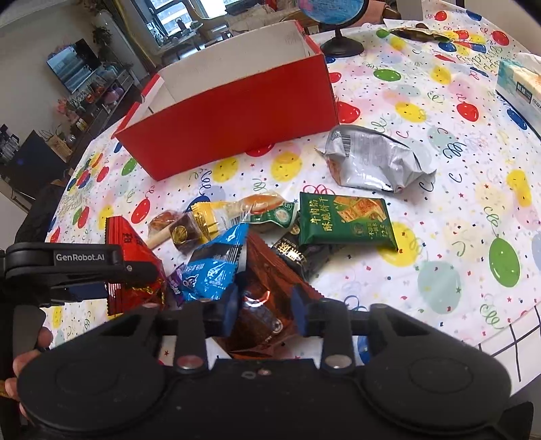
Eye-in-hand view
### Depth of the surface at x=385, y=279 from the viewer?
Depth: 18.9 centimetres.

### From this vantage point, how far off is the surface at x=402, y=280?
The surface at x=402, y=280 sits about 18.3 centimetres away.

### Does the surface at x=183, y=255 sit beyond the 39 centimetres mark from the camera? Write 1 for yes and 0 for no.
0

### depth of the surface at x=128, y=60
The camera is 322.5 centimetres from the surface at x=128, y=60.

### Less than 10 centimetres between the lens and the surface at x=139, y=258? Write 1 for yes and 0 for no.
0

